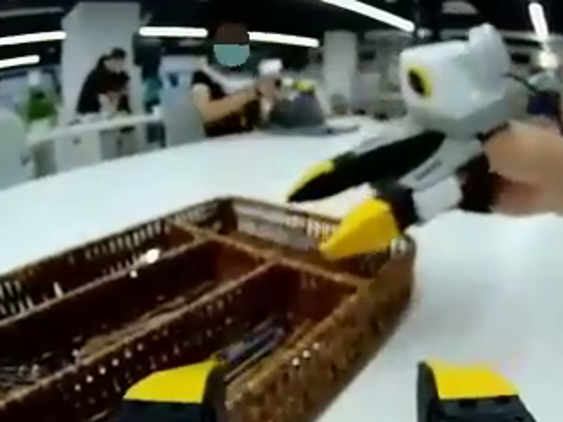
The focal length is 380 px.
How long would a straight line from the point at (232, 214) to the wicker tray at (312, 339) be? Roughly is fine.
0.3m
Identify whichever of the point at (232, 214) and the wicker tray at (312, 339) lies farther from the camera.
The point at (232, 214)
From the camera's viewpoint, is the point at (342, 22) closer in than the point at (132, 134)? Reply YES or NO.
NO
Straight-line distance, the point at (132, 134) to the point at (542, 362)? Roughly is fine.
3.5m
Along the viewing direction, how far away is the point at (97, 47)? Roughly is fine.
3.7m
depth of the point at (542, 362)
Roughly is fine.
0.2m
